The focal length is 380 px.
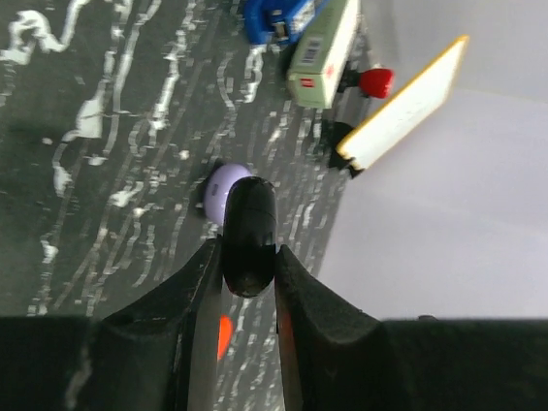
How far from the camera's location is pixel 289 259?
122 millimetres

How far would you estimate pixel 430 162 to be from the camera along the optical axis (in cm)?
80.2

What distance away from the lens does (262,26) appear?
26.7cm

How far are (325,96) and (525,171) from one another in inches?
22.88

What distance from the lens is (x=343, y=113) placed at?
606 millimetres

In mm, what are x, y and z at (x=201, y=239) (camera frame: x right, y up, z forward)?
(-57, -27, 296)

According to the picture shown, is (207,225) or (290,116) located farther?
(290,116)

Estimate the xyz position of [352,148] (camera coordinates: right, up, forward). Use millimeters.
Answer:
(113, 82, 557)

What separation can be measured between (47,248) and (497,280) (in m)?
0.792

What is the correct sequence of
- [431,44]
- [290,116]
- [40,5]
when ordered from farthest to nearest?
1. [431,44]
2. [290,116]
3. [40,5]

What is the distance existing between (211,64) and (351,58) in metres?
0.368

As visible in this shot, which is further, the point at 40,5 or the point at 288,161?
the point at 288,161

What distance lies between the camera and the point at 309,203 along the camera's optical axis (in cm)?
57.7

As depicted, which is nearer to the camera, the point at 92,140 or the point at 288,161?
the point at 92,140

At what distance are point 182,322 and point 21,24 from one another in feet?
0.414

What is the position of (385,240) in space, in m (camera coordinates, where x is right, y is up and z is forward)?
(0.233, -0.074, 0.813)

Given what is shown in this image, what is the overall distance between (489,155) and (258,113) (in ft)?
2.053

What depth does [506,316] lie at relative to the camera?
28.90 inches

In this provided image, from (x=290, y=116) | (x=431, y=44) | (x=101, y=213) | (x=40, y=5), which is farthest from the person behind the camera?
(x=431, y=44)

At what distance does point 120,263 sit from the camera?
215mm

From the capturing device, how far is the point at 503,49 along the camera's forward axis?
0.605 meters

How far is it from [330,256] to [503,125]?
1.423 ft

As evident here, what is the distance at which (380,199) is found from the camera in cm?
82.4
